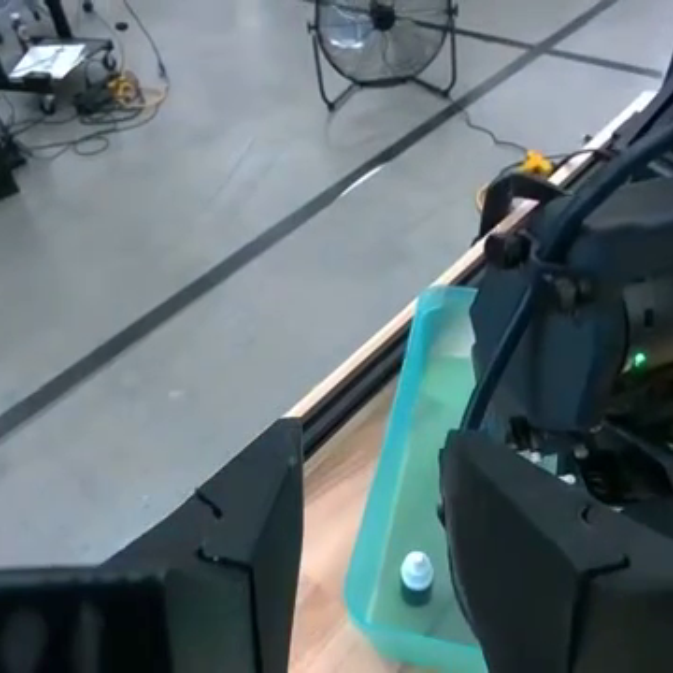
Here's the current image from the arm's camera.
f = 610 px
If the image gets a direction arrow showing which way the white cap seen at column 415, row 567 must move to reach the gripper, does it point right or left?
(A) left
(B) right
A
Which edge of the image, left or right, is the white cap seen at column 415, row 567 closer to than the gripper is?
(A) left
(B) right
B
